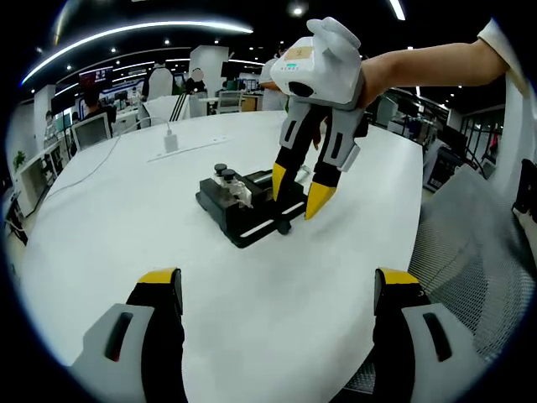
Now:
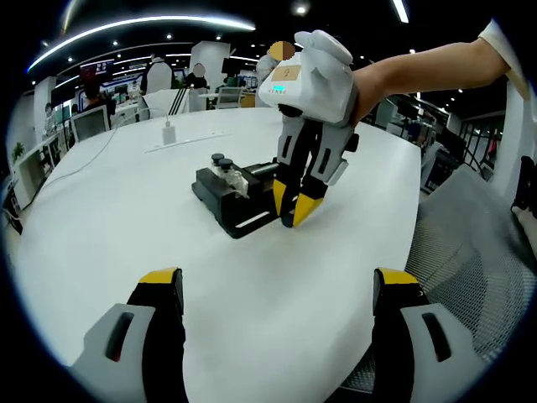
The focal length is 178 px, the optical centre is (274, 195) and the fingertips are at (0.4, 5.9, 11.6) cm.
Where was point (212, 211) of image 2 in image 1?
[217, 221]
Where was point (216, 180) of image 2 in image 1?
[219, 190]
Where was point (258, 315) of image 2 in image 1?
[263, 321]
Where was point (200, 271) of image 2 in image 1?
[204, 279]
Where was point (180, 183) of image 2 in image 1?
[183, 193]
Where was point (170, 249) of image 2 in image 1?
[173, 258]
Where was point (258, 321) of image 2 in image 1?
[262, 327]
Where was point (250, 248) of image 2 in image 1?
[255, 256]
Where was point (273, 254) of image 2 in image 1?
[277, 262]
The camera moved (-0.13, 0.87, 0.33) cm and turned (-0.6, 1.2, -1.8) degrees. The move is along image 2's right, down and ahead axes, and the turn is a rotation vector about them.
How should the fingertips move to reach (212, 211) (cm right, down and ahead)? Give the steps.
Same point in image 1: (217, 221)
Lens distortion: small
Without the rotation = (217, 221) rotated by (0.6, -1.2, 1.8) degrees = (212, 217)
Disparity in y = 217 - 211 = 6 px, too small to triangulate
Depth by eye ≈ 22.1 cm
Right of the camera ≈ -8.1 cm
Down from the camera ≈ 2.0 cm
From the fingertips = (right, down, depth) - fingertips = (-8.1, 2.0, 22.1) - (0.4, 5.9, 11.6) = (-8.5, -3.9, 10.5) cm
Is that point where the fingertips would close? no
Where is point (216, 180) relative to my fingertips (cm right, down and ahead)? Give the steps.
Same point in image 1: (219, 190)
Lens distortion: small
Without the rotation = (219, 190) rotated by (0.6, -1.2, 1.8) degrees = (215, 186)
Disparity in y = 186 - 180 = 6 px, too small to triangulate
Depth by eye ≈ 21.9 cm
Right of the camera ≈ -7.5 cm
Down from the camera ≈ -2.0 cm
From the fingertips = (right, down, depth) - fingertips = (-7.5, -2.0, 21.9) - (0.4, 5.9, 11.6) = (-7.9, -7.9, 10.3) cm
Is that point where the fingertips would close? no
